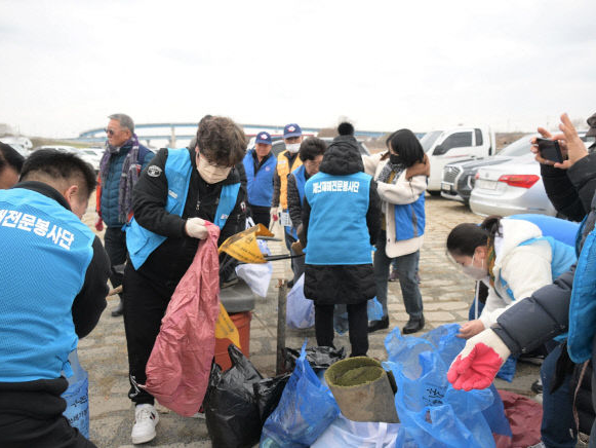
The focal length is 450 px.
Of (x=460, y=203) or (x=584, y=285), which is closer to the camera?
(x=584, y=285)

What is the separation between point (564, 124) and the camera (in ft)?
7.22

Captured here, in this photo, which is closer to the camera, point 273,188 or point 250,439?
point 250,439

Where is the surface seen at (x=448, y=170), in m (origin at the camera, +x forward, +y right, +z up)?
(11.67, 3.97, 1.42)

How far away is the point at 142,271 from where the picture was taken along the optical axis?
2.80 metres

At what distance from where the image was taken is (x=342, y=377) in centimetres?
247

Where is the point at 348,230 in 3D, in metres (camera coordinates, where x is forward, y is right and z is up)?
(3.26, 0.37, -0.05)

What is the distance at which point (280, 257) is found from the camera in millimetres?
3106

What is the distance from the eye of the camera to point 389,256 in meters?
4.17

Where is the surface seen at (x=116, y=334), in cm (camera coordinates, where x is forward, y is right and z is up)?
(443, -179, -109)

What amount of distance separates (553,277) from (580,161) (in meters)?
0.73

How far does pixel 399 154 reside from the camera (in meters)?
4.09

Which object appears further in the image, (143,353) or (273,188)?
(273,188)

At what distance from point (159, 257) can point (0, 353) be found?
1451mm

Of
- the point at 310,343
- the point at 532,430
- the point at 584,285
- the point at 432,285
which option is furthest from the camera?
the point at 432,285

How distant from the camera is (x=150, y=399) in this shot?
115 inches

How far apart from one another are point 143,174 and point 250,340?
2.06m

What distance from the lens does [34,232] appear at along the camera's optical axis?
1456mm

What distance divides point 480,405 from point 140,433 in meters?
1.98

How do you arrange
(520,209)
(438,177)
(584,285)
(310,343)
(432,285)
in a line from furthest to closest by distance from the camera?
(438,177)
(520,209)
(432,285)
(310,343)
(584,285)

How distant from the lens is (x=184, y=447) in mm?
2716

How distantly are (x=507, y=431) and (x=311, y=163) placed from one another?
2.86 meters

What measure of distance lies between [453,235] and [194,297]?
1.66 m
